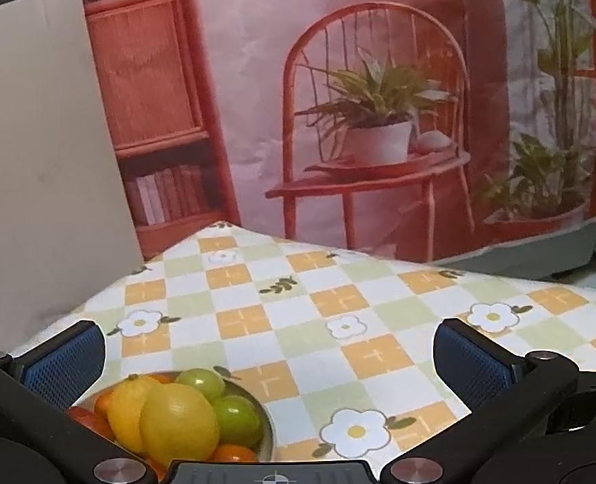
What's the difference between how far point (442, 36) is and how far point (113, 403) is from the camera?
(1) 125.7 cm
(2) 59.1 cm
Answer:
2
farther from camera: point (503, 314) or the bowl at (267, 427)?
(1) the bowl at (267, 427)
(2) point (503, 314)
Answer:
2
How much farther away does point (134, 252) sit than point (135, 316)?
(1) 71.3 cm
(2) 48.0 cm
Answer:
1
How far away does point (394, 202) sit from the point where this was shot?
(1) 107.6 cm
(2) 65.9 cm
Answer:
1
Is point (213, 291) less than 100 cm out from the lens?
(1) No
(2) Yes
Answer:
2
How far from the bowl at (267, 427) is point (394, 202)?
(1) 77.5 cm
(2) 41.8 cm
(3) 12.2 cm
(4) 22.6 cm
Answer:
1
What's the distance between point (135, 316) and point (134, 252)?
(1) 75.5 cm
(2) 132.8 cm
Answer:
1
